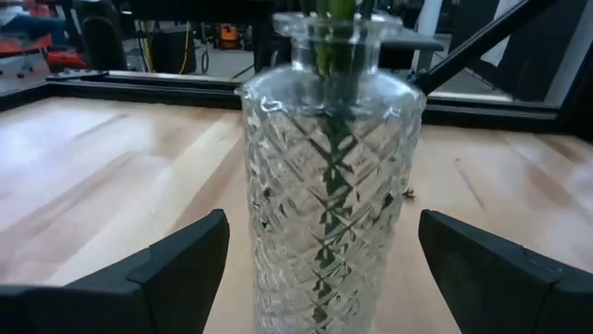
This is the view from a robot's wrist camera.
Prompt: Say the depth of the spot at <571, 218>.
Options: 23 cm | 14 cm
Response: 23 cm

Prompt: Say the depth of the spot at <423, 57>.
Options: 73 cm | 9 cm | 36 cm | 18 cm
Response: 73 cm

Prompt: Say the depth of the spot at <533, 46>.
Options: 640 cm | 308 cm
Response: 308 cm

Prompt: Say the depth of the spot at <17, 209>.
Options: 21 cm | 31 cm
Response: 21 cm

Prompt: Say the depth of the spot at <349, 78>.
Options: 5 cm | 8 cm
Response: 8 cm

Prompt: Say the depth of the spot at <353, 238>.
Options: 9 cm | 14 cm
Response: 9 cm

